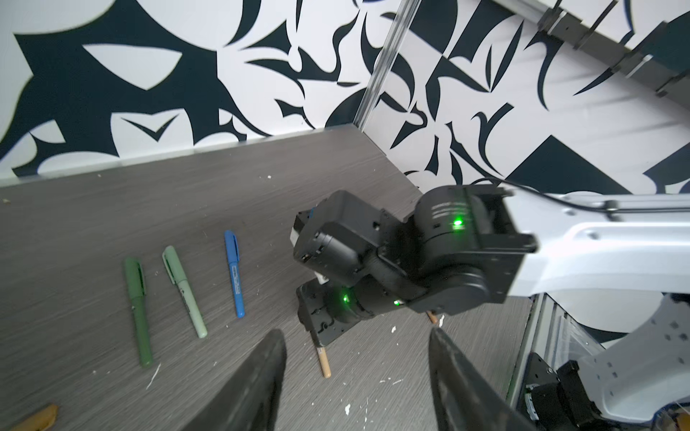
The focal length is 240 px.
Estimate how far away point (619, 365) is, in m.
0.297
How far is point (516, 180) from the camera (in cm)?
62.3
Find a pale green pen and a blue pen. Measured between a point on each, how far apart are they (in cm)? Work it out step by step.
Pale green pen: pixel (171, 261), depth ≈ 34.9 cm
Blue pen: pixel (231, 240), depth ≈ 40.5 cm
Offset across the image ≈ 6.3 cm
Depth offset = 40.5 − 34.9 = 5.6 cm
Total distance = √(offset across the image² + depth offset²) = √(6.3² + 5.6²) = 8.4 cm
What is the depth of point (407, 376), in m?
0.389
